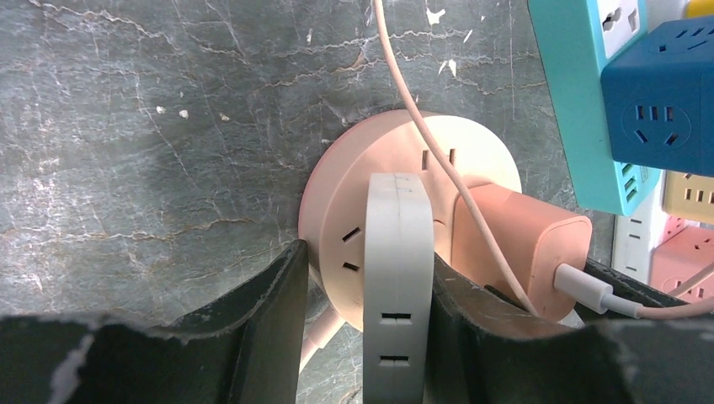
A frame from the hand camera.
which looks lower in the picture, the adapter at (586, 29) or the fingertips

the fingertips

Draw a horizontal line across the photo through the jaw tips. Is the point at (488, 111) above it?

yes

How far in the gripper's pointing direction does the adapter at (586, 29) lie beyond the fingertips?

100mm

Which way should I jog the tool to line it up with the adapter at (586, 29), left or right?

right

